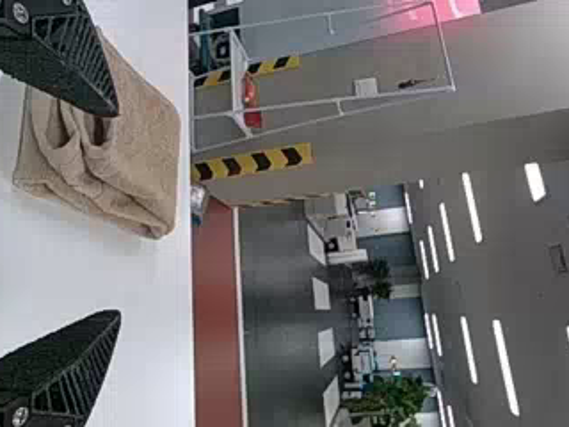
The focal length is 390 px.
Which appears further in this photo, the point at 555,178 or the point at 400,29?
the point at 555,178

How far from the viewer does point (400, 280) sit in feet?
42.071

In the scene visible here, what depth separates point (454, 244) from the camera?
790.8 cm

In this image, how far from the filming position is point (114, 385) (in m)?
0.392

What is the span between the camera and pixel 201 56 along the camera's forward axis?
2.613m

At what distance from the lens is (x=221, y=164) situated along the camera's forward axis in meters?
2.385

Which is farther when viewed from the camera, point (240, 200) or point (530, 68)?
point (240, 200)

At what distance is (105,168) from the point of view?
0.337 m

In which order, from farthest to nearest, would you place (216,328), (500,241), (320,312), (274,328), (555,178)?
1. (320,312)
2. (500,241)
3. (274,328)
4. (555,178)
5. (216,328)

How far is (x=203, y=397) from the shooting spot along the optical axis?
2351 millimetres

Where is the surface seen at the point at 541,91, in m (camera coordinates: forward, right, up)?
(2.006, 1.316, 0.626)

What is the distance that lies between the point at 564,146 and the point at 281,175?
68.99 inches

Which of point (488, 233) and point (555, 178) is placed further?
point (488, 233)

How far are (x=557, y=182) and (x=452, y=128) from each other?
6.465 feet

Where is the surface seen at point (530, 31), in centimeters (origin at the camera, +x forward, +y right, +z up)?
(210.5, 132.6, 98.5)

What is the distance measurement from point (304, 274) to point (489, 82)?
435.6cm

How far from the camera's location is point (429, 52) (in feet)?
7.279

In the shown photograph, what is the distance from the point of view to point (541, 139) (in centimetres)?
227.7

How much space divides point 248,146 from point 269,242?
2.067 m

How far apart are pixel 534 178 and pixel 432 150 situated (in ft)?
6.798

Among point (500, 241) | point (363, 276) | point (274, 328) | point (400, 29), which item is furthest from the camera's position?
point (363, 276)

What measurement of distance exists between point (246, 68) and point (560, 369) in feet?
13.359

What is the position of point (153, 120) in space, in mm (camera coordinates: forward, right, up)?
(457, -157, 112)
